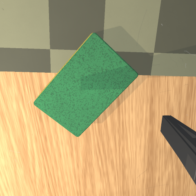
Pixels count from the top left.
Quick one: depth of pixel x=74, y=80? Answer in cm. 18.0 centimetres.
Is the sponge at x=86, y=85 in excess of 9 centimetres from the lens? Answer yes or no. Yes.
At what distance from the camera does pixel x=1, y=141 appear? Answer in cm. 23.1 centimetres.
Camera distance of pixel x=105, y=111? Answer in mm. 229 millimetres.
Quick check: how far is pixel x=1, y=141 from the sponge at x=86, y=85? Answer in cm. 13.6 centimetres.
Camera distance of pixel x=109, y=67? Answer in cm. 17.9 centimetres.
